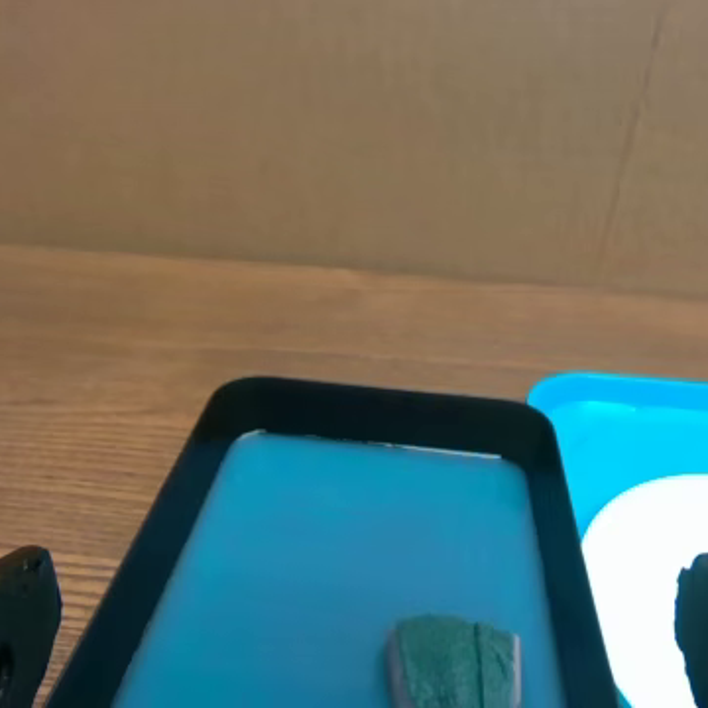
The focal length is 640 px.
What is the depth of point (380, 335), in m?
0.51
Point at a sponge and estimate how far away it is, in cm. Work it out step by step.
Pixel: (453, 657)
Endpoints: (388, 661), (518, 661)
Size in the image = 518 - 388 = 130 px
Real size ≈ 4.8 cm
Distance from the camera = focal length · real size / size in the image = 640 · 4.8 / 130 = 23.6 cm
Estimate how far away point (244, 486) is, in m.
0.34
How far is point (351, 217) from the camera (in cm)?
60.6
